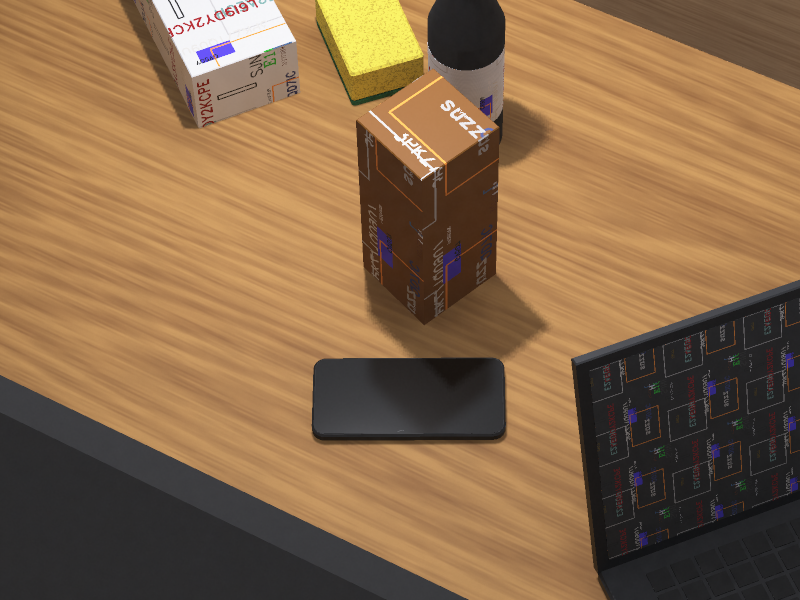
**Camera-to-surface at (722, 282) range, in feet? Return JSON.**
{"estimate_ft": 6.2}

**In this picture, how far from the camera is the phone at (408, 399), in feet? Return JSON.**
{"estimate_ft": 6.0}

**please estimate depth for the box at (428, 195)
Use feet. Return JSON.**
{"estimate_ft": 5.7}

